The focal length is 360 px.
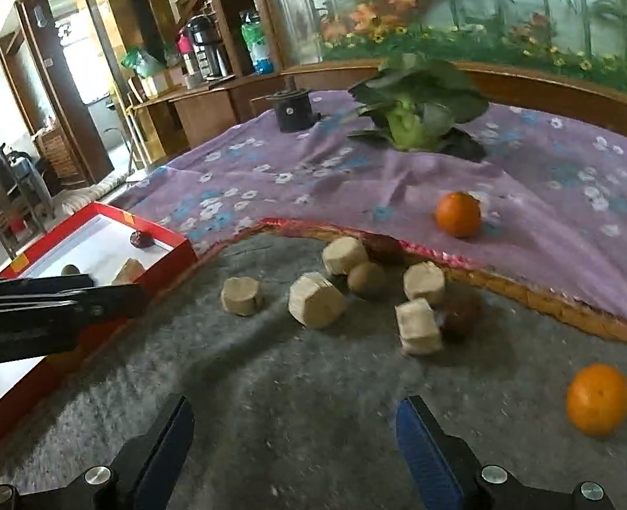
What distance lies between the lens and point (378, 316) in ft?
0.685

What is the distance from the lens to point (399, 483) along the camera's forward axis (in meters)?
0.129

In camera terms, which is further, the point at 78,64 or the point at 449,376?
the point at 78,64

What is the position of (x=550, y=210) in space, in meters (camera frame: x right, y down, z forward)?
(0.188, -0.043, 0.243)

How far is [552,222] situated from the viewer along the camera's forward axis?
23.4 cm

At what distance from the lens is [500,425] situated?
140 millimetres

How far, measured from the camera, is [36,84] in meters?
3.000

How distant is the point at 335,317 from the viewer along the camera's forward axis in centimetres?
20.9

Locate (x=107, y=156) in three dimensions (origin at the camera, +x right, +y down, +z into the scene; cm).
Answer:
(-214.5, -112.4, 331.8)

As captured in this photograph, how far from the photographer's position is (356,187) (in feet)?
1.153

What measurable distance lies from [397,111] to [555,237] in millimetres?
222

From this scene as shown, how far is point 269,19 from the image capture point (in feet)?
4.225

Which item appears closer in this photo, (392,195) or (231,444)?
(231,444)

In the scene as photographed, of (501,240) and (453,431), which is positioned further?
(501,240)

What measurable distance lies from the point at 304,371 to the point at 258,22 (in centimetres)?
155.9

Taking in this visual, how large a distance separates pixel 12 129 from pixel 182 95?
3731 mm

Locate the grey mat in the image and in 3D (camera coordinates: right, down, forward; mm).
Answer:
(287, 362), at (-14, 59, 193)

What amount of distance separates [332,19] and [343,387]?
4.802 feet
